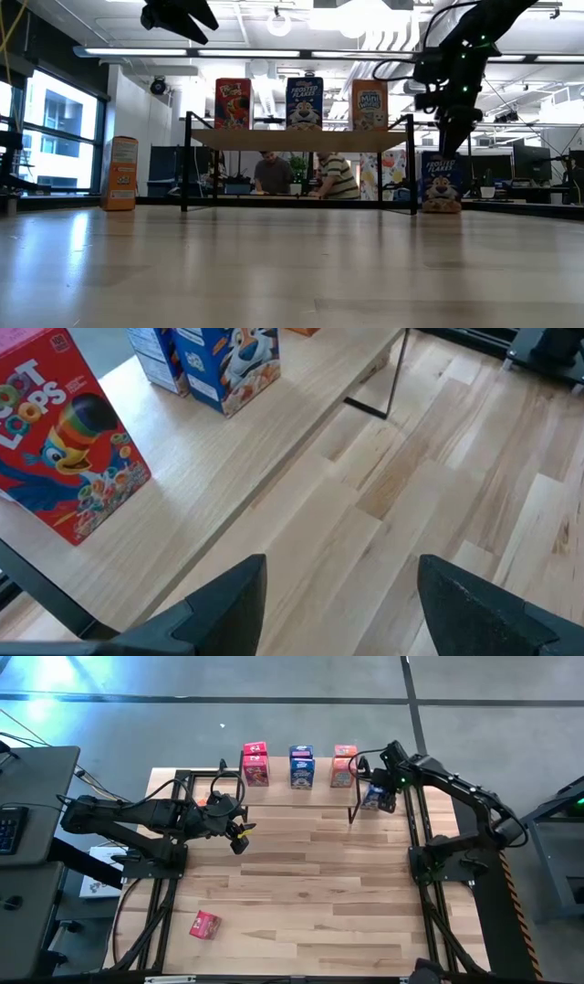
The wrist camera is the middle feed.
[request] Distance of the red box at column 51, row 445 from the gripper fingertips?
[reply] 18.3 cm.
